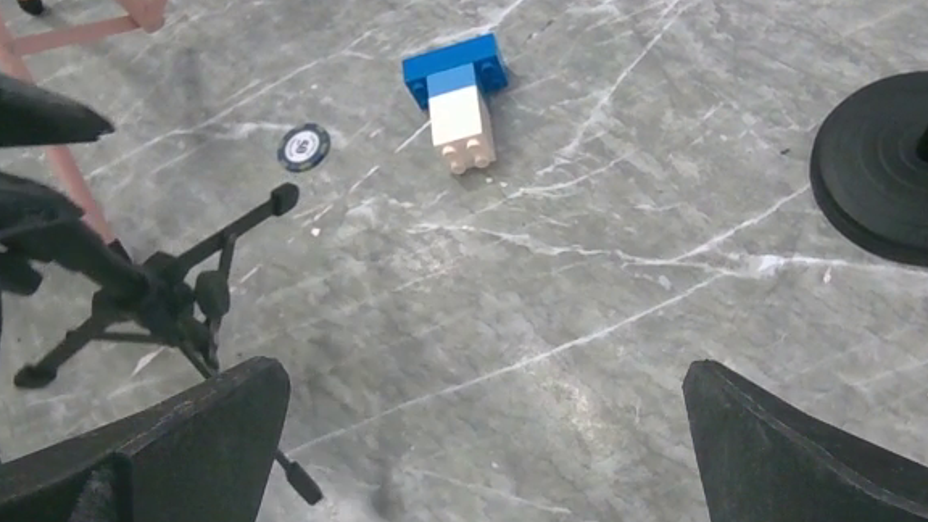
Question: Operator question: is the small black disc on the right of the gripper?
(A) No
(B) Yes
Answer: A

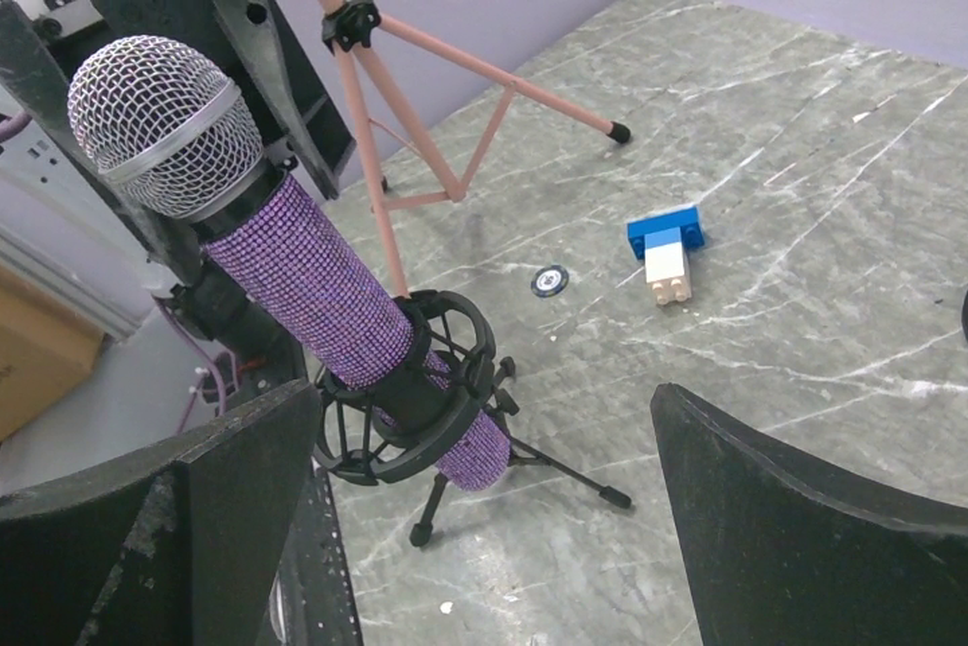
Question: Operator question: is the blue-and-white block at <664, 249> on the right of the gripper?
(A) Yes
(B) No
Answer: A

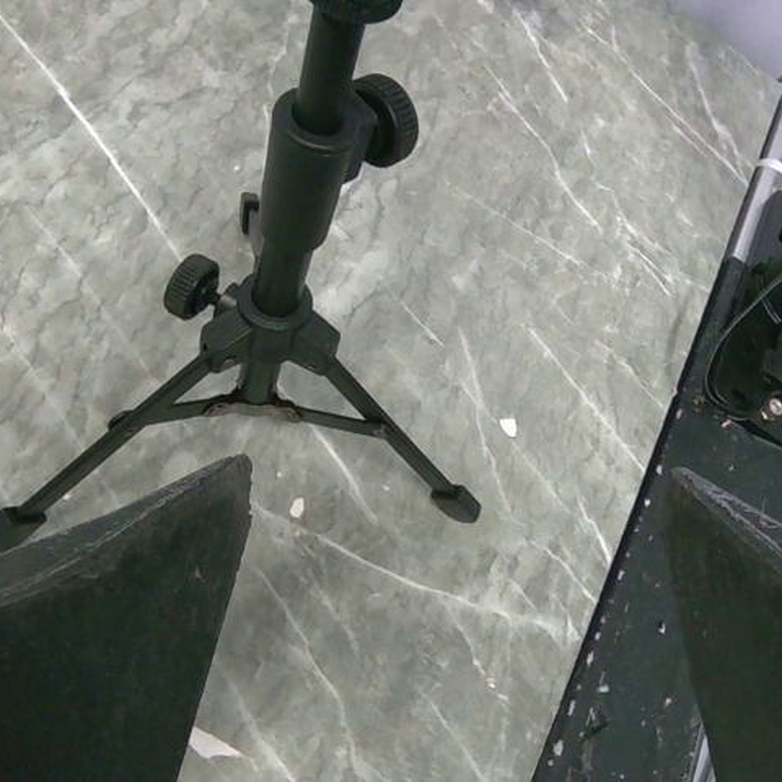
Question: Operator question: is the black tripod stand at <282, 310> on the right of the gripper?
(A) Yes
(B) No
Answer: B

